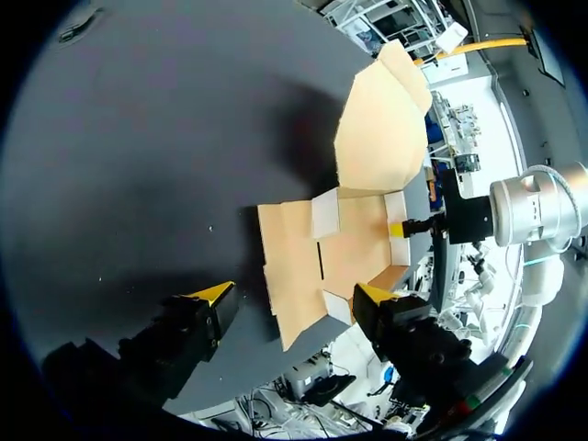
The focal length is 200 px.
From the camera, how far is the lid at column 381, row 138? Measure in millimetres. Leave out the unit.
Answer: 183
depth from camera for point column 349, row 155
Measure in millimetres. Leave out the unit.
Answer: 165
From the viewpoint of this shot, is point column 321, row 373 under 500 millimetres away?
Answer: no
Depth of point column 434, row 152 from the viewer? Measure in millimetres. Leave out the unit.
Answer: 3246
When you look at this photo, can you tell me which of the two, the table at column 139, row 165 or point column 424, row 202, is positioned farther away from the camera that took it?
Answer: point column 424, row 202
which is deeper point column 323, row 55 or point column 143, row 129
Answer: point column 323, row 55
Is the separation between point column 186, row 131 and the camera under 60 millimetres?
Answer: no
